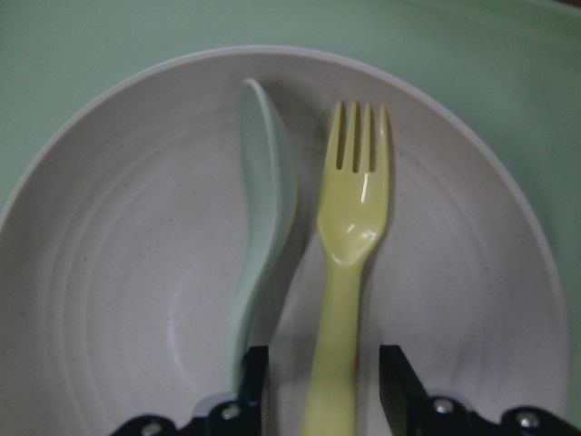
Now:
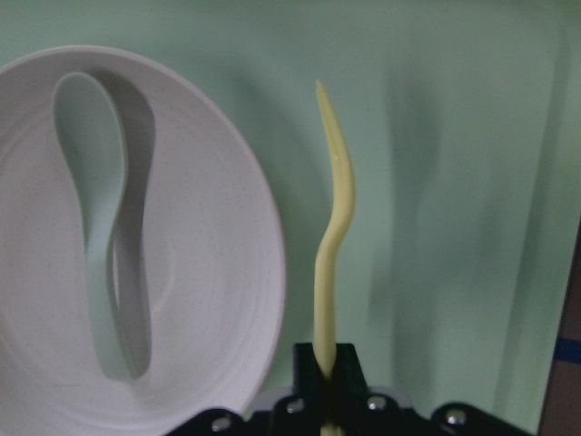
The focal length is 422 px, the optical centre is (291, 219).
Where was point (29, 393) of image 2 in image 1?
out of view
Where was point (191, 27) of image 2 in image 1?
[436, 65]
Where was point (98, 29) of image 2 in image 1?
[308, 33]
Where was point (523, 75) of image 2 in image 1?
out of view
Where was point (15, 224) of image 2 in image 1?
[133, 251]
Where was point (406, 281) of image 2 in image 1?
out of view
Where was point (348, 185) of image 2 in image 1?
out of view
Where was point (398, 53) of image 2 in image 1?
out of view
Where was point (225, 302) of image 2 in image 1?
hidden
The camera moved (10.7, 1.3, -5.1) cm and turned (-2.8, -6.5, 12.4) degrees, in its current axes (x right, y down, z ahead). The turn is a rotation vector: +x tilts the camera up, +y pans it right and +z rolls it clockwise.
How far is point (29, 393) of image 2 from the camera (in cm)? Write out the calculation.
Same point in image 1: out of view, so can't triangulate
Depth ≈ 22.0 cm
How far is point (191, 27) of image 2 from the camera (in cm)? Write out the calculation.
Same point in image 1: (436, 65)
Lens distortion: small
Corrected for the turn = (436, 65) rotated by (2.8, 6.5, -12.4) degrees = (453, -1)
Shift in x = 453 - 191 = 262 px
Pixels from centre = 453 - 291 = 162 px
Depth = (focal length * move right - pixels from centre * move ahead) / shift = (422 * 10.7 - 162 * (-5.1)) / 262 = (4515.4 - (-826.2)) / 262 = 5341.6 / 262 = 20.4 cm
